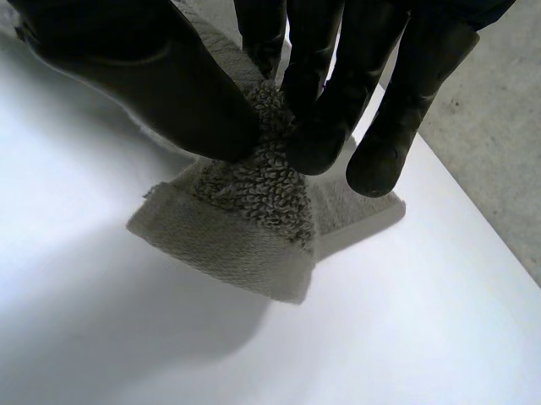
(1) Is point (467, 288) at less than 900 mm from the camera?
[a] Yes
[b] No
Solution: a
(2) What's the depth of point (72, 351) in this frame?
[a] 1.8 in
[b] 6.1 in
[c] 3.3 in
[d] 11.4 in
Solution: b
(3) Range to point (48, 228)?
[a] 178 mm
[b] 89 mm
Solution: a
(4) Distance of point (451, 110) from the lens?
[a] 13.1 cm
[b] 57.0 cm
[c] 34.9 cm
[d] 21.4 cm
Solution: b
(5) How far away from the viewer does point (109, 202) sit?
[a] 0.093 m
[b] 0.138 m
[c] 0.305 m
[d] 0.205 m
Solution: d
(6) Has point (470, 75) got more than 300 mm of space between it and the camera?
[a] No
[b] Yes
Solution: b
